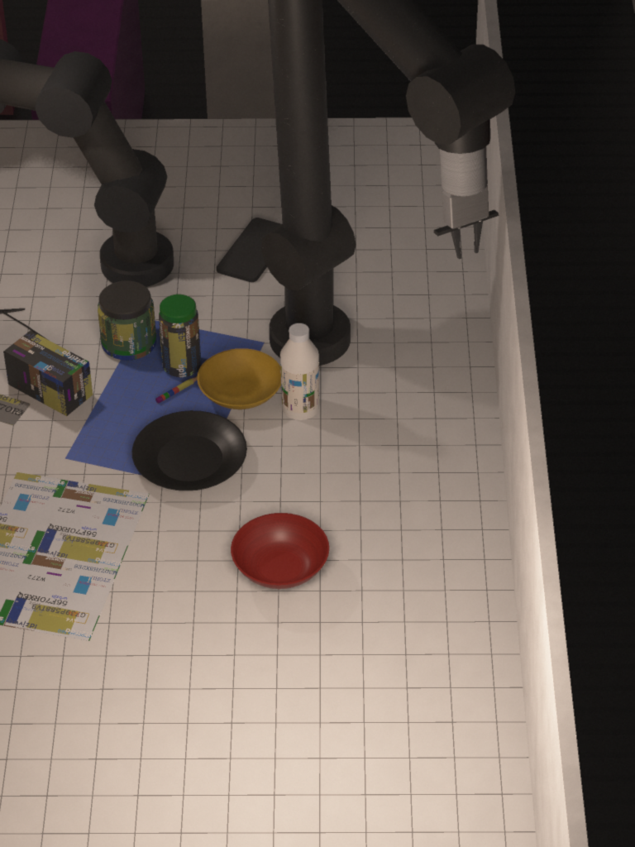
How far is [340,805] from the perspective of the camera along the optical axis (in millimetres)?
2760

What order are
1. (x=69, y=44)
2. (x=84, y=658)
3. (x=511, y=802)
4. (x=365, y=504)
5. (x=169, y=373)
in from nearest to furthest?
(x=511, y=802)
(x=84, y=658)
(x=365, y=504)
(x=169, y=373)
(x=69, y=44)

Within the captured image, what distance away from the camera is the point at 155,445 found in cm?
323.9

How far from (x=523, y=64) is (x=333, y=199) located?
1978mm

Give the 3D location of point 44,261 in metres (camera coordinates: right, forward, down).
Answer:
(-0.463, 3.578, -0.274)

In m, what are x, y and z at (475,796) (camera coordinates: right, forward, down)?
(0.206, 2.768, 0.489)

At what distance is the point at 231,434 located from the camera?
10.643ft

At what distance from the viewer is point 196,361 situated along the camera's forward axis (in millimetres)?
3348

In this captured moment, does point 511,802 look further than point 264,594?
No

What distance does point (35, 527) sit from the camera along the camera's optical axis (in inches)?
123.15

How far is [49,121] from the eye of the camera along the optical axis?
3.332m

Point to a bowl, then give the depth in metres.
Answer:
(279, 550), 3.084 metres

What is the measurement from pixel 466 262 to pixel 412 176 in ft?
0.836

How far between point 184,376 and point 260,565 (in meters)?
0.424

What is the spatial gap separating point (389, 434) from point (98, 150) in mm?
653

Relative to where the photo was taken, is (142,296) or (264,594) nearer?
(264,594)

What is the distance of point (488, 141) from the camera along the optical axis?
9.451ft

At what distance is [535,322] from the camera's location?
4.782 meters
